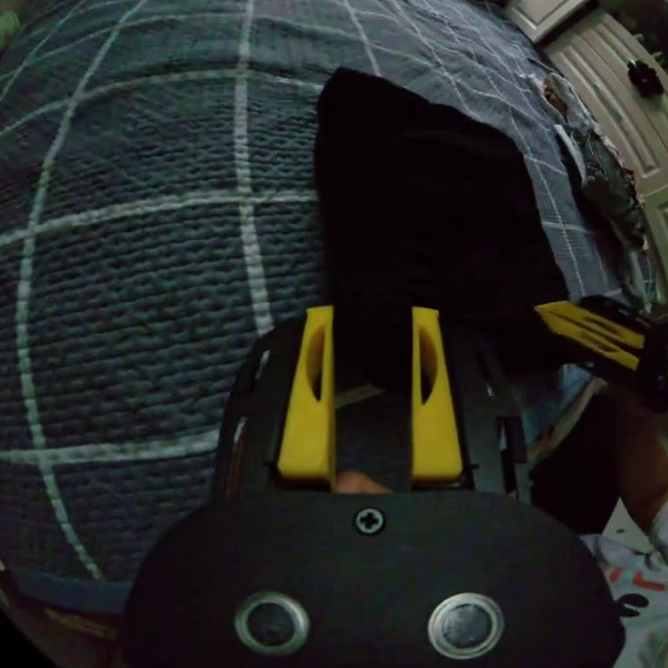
Operator: is pixel [531, 419] further away than 20 cm from cam
True or false?
Robot: true
Operator: closer to camera: pixel [276, 310] or pixel [543, 120]?
Robot: pixel [276, 310]
Operator: I need the depth offset of pixel [530, 121] relative to pixel [250, 101], please. Roughly is fine.
Robot: approx. 38 cm
Operator: Which one is more in the foreground, pixel [401, 461] or pixel [211, 315]?
Robot: pixel [211, 315]
Operator: In the actual world, pixel [543, 120] is how far from pixel [250, 101]? Roughly is fine.
Robot: approx. 130 cm
Operator: Calculate the distance from pixel [276, 310] to pixel [401, 461]. Roughly is fine.
Robot: approx. 24 cm
